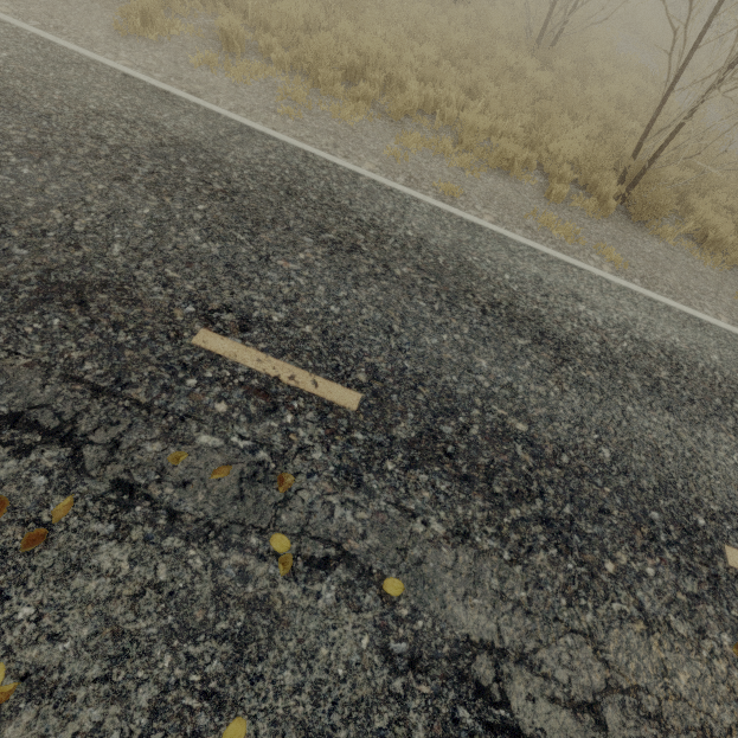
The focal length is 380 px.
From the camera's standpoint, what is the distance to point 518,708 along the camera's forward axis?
2.40 m

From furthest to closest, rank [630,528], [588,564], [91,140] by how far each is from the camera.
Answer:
[91,140] → [630,528] → [588,564]

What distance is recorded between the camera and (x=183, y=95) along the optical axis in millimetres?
5361

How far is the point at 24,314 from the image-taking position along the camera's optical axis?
9.69 ft

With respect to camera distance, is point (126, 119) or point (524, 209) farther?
point (524, 209)

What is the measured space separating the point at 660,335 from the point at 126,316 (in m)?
6.09

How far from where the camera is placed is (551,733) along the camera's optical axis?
7.78 ft

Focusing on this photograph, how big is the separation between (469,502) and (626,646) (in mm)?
1432

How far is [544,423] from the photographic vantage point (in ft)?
11.9

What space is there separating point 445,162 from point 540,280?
116 inches

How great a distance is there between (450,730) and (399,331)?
9.80ft

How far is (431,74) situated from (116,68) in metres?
5.81

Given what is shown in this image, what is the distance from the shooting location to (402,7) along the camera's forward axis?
1005 cm

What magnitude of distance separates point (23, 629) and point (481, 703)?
2.69 meters

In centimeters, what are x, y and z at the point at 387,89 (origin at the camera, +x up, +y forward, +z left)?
(530, 720, -36)

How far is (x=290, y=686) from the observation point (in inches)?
86.4

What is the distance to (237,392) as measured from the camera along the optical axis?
3040mm

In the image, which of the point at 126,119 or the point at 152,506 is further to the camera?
the point at 126,119

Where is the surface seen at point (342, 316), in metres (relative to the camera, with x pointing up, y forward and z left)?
(0.51, 3.74, 0.26)

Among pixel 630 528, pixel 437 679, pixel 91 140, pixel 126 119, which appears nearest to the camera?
pixel 437 679

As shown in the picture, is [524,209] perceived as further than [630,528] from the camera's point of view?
Yes

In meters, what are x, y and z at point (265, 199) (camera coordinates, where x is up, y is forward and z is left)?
(1.99, 4.46, 1.21)

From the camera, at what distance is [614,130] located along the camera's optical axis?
9047mm
